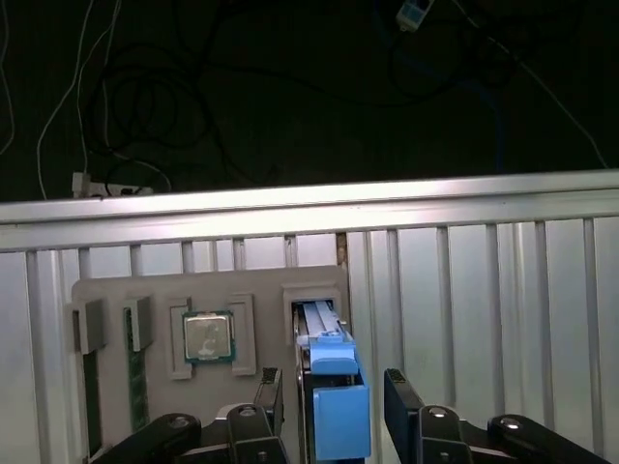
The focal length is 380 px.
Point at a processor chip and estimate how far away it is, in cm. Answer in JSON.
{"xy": [208, 337], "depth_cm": 27.5}
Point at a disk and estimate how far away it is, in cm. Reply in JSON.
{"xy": [329, 359], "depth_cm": 14.6}
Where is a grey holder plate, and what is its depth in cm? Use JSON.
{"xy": [116, 289], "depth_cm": 28.4}
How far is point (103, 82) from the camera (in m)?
1.105
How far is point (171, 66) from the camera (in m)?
1.105
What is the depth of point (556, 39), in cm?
113.9
